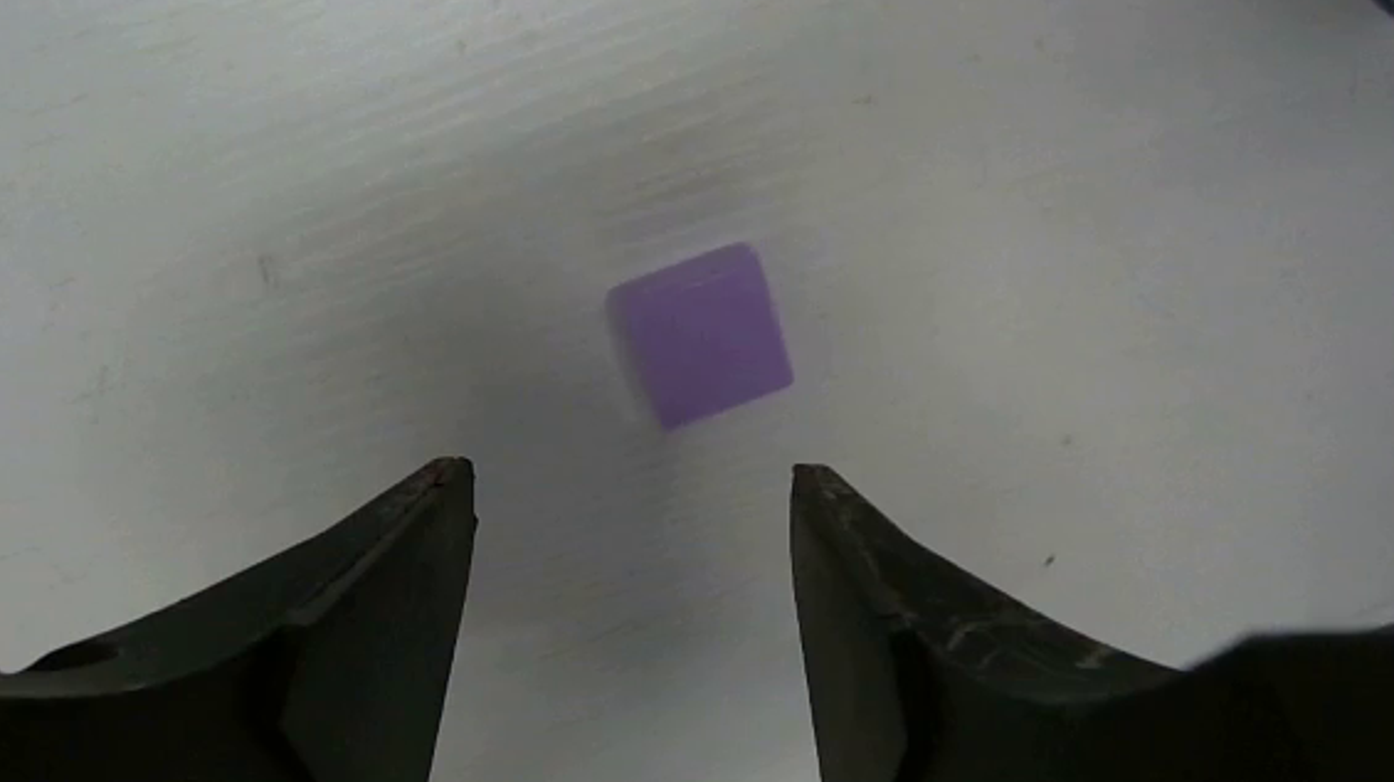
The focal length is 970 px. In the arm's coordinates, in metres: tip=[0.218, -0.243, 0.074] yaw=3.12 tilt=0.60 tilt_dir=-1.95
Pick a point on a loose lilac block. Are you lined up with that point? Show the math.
Loose lilac block: at (699, 336)
Spot straight below the gripper: (571, 359)
Error right in the image ≈ 0.025 m
Error up in the image ≈ 0.007 m
Image right, in the arm's axes = (cos(yaw), sin(yaw)) = (cos(3.12), sin(3.12)) = (-1.000, 0.022)
Image up, in the arm's axes = (-sin(yaw), cos(yaw)) = (-0.022, -1.000)
Move = error right × image right + error up × image up = 0.025 × (-1.000, 0.022) + 0.007 × (-0.022, -1.000) = (-0.025, -0.006) m
Target = tip + move = (0.218, -0.243) + (-0.025, -0.006) = (0.193, -0.249) m
Length of the move = √((-0.025)² + (-0.006)²) = 0.026 m
Lined up (within 0.02 m)? 0.026 ≥ 0.02, so no
